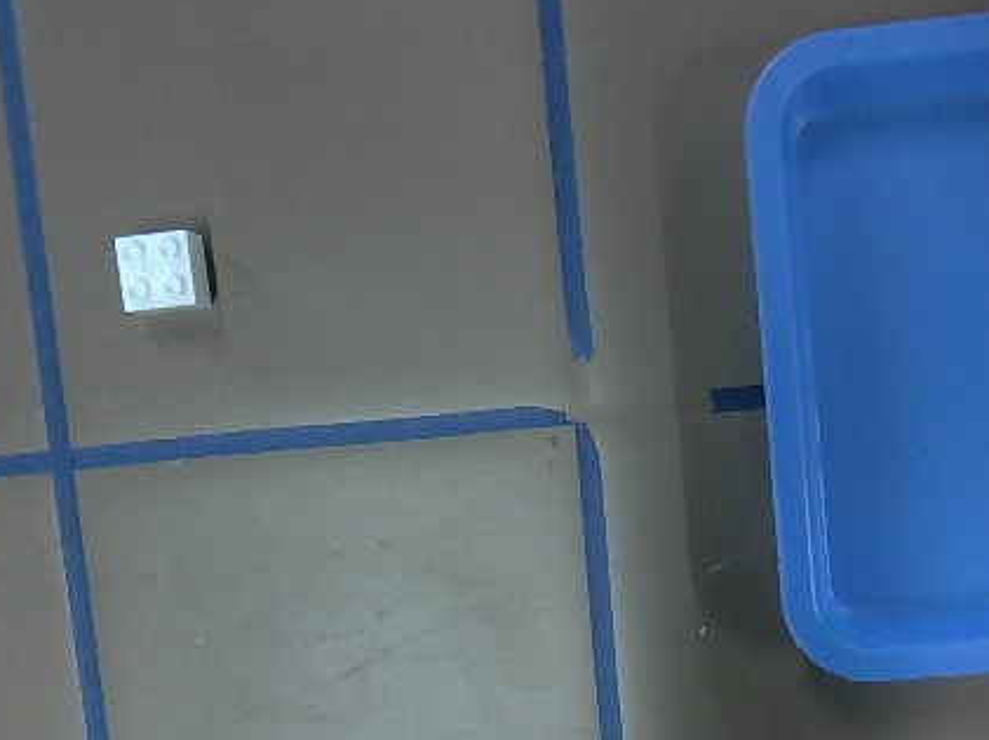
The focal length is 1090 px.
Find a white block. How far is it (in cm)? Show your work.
Position in the image: (160, 264)
Endpoints: (120, 276), (204, 267)
Size in pixels = √((204 - 120)² + (276 - 267)²) = 84 px
Physical size ≈ 3.5 cm
Depth = focal length · physical size / size in pixels = 1090 · 3.5 / 84 = 45.4 cm
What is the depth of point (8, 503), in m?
0.50
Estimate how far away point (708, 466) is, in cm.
48.5
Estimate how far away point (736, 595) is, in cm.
49.1
